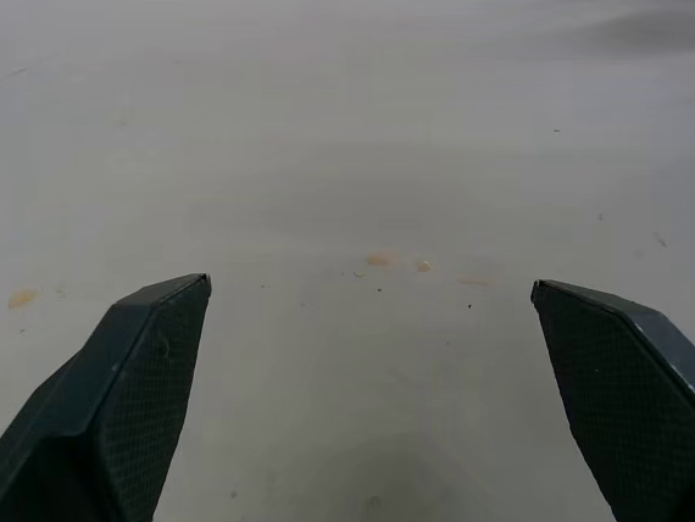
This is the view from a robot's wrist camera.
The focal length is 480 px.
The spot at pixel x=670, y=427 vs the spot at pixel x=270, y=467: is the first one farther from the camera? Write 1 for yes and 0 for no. 0
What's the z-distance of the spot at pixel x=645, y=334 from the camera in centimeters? 7.0
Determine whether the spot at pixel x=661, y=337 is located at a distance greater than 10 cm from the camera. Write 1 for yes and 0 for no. 0
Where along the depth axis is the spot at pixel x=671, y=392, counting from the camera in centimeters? 6.4
